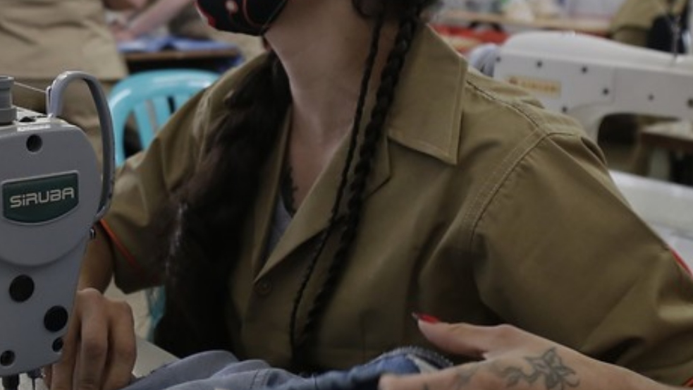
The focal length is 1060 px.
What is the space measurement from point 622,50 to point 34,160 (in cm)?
151

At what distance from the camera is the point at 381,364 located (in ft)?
2.79

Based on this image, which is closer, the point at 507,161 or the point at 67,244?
the point at 67,244

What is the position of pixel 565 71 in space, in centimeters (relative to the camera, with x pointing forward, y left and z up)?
(221, -44, 25)

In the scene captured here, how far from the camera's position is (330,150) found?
1317 millimetres

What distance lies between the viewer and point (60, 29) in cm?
321

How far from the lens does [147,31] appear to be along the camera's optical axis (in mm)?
4049

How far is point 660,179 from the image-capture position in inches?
122

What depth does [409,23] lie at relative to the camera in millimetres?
1228

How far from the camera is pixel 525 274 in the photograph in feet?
3.51

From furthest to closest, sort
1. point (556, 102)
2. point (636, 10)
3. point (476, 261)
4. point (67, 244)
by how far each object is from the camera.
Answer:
point (636, 10) → point (556, 102) → point (476, 261) → point (67, 244)

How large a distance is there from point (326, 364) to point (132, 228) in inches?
14.9

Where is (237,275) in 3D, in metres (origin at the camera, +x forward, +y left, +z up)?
(1.34, 0.14, -0.10)

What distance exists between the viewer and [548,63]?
7.33 feet

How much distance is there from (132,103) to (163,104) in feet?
0.33

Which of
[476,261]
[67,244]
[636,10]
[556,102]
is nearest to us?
[67,244]

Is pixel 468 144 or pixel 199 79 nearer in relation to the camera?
pixel 468 144

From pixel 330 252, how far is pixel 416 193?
12 centimetres

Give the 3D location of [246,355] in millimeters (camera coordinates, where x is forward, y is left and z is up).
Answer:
(1322, 125, -199)

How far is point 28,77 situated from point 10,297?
2417 mm

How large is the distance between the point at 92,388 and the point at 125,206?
1.43 ft

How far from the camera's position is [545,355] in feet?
2.80
